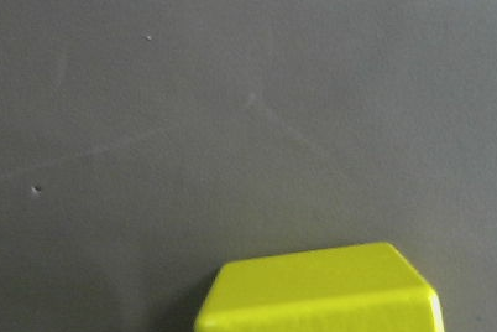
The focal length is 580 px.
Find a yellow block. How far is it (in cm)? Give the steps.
Pixel: (345, 317)
Edges: (199, 314), (440, 314)
Span in the image = 440 - 199 = 241 px
Real span: about 5.0 cm
Depth = focal length * real span / span in the image = 580 * 5.0 / 241 = 12.0 cm
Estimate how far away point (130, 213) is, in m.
0.17
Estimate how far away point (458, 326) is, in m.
0.16
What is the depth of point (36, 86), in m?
0.17
